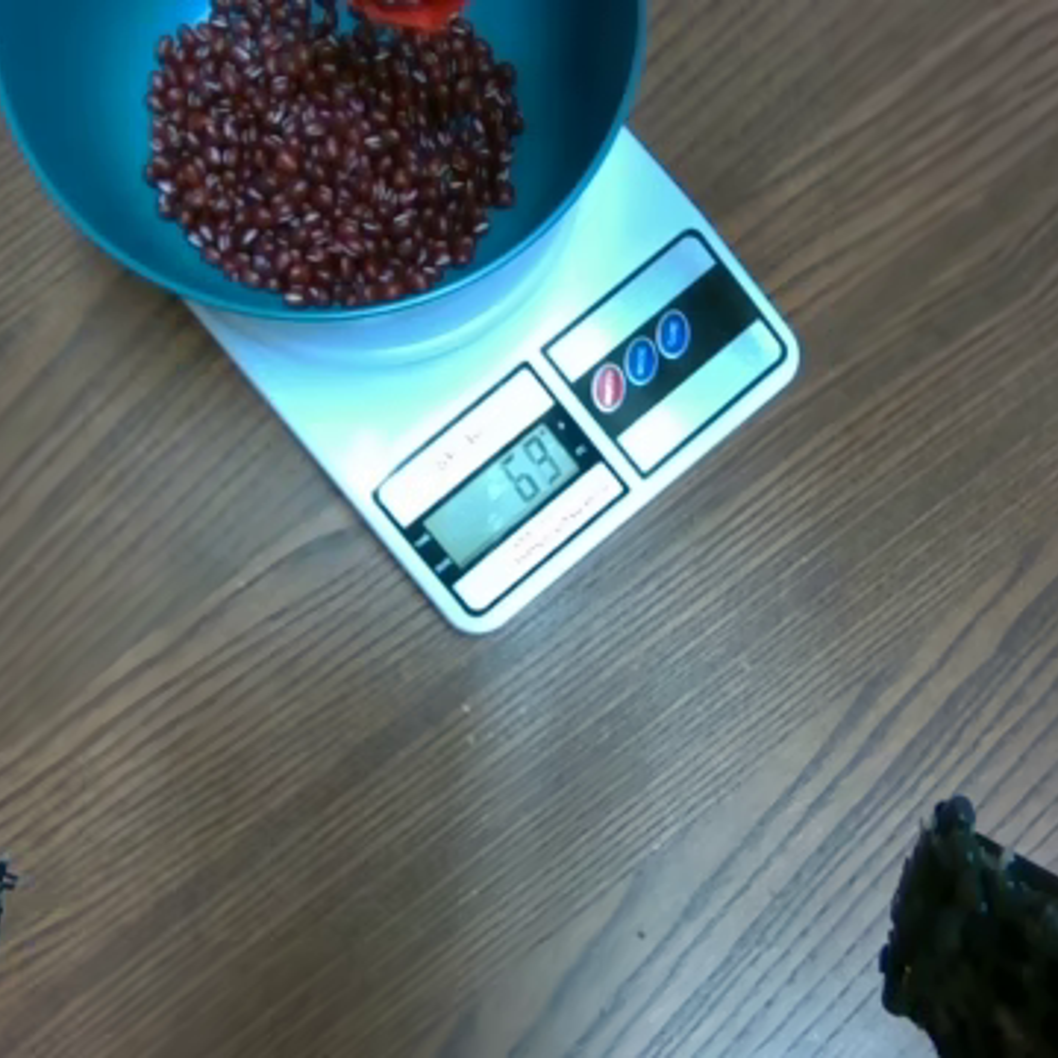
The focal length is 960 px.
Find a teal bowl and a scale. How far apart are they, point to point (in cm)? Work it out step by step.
Teal bowl: at (69, 45), depth ≈ 26.2 cm
Scale: at (506, 409), depth ≈ 31.4 cm
Difference across the image ≈ 15.6 cm
Depth difference = 31.4 - 26.2 = 5.2 cm
Straight-line distance = √(difference across the image² + depth difference²) = √(15.6² + 5.2²) = 16.4 cm
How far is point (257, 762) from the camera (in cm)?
32.4
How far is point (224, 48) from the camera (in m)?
0.296
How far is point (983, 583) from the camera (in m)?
0.337
